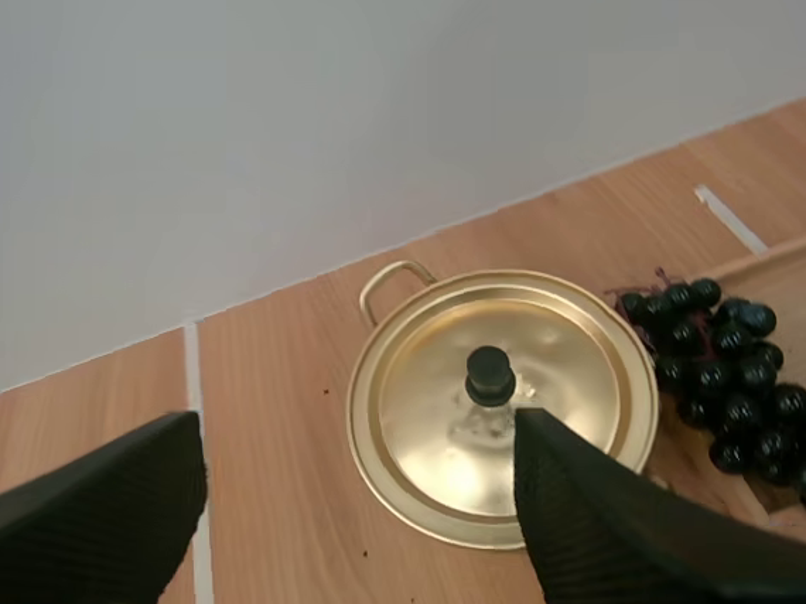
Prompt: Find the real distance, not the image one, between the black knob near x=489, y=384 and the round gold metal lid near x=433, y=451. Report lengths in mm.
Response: 49 millimetres.

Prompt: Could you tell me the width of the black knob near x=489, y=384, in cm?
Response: 2.5 centimetres.

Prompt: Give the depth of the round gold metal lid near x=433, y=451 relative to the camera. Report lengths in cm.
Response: 29.4 centimetres.

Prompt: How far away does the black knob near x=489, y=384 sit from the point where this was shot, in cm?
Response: 28.4 centimetres.

